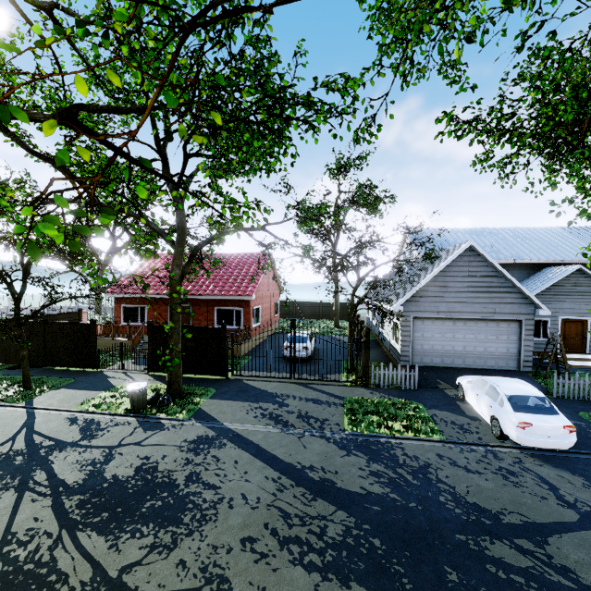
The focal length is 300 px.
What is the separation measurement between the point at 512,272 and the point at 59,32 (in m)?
25.9

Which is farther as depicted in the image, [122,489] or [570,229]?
[570,229]

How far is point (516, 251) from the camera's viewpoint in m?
21.9

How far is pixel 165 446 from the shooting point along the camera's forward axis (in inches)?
336

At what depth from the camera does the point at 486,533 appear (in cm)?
563

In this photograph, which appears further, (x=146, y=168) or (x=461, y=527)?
(x=461, y=527)

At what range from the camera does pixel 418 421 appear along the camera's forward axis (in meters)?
10.2

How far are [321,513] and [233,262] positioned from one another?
19.5 meters

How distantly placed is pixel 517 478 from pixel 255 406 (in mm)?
8006

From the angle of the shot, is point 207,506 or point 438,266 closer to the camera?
point 207,506

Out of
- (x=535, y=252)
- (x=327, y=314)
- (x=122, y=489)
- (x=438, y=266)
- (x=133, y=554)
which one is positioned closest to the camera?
(x=133, y=554)

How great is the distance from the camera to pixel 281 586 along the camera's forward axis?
15.1 ft

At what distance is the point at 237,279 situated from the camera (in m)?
20.9

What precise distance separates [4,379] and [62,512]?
11837 millimetres

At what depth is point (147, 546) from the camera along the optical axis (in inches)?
208

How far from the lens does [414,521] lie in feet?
19.3

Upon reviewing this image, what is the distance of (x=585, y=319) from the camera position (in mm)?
18122

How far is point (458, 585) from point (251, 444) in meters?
5.59

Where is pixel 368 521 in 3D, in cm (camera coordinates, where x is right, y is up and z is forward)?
(146, -450, 588)

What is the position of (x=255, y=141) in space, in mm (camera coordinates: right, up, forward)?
(-792, 3062, 5913)

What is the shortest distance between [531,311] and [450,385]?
17.5 feet

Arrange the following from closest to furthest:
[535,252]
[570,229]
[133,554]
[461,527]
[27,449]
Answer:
[133,554] < [461,527] < [27,449] < [535,252] < [570,229]

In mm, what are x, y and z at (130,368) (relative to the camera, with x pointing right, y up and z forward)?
(-8688, -3861, 15633)
